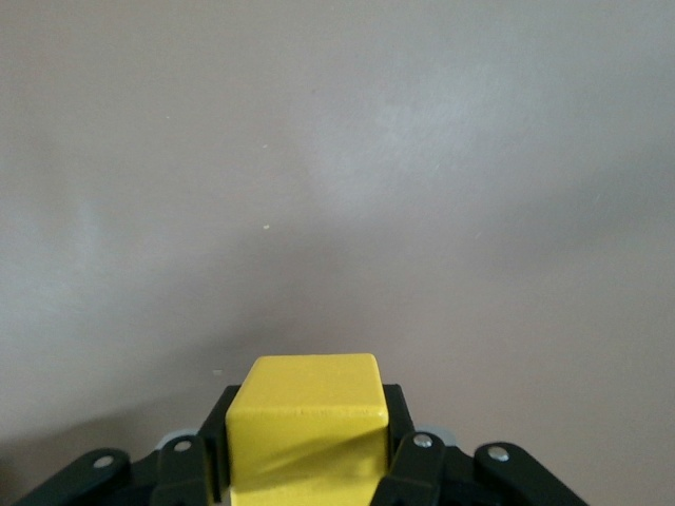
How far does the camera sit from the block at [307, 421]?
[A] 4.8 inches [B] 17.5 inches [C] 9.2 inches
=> A
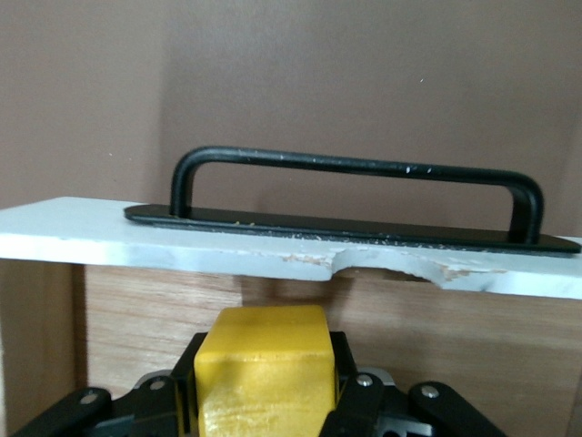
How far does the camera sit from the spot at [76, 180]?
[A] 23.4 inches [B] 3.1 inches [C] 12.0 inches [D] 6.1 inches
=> C
